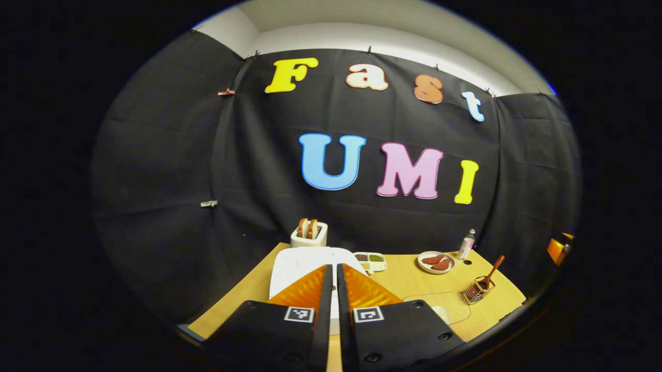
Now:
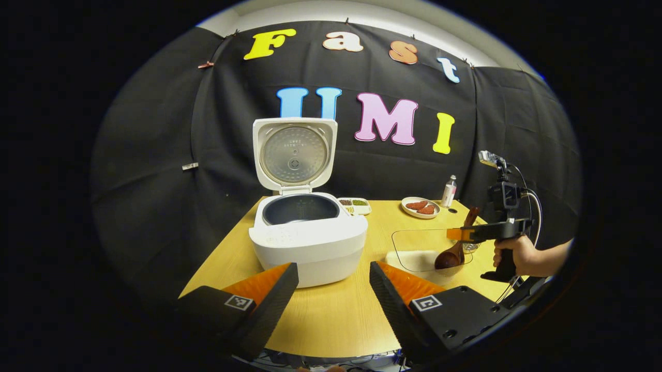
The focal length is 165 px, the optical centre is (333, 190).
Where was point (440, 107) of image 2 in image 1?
[464, 153]
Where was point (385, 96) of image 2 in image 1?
[409, 146]
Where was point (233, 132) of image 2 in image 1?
[253, 174]
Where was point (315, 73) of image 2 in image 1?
[339, 116]
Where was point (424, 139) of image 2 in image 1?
[446, 191]
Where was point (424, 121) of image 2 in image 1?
[448, 171]
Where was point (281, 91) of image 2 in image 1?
[303, 137]
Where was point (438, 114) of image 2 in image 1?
[463, 162]
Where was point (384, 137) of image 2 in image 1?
[406, 192]
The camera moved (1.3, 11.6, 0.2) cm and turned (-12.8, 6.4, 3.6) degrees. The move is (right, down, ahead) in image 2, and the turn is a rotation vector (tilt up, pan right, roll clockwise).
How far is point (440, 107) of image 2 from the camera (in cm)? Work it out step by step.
Same point in image 1: (464, 153)
Lens distortion: too large to triangulate
Depth: about 68.7 cm
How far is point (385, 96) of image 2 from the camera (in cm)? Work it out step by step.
Same point in image 1: (409, 146)
Lens distortion: too large to triangulate
Depth: about 67.2 cm
